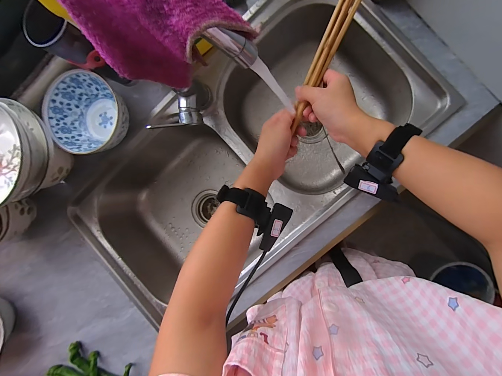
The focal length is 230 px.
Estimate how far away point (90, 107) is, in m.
0.418
